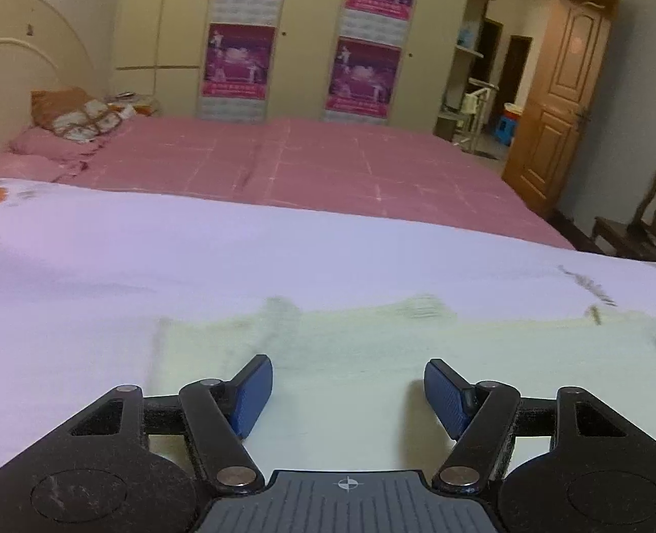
| pixel 501,202 depth value (m) | 1.21 |
| the wooden chair at 654,218 depth value (m) | 1.81 |
| the pale green small garment at 501,356 depth value (m) | 0.16 |
| pixel 162,282 depth value (m) | 0.17 |
| the lilac floral sheet at 196,254 depth value (m) | 0.19 |
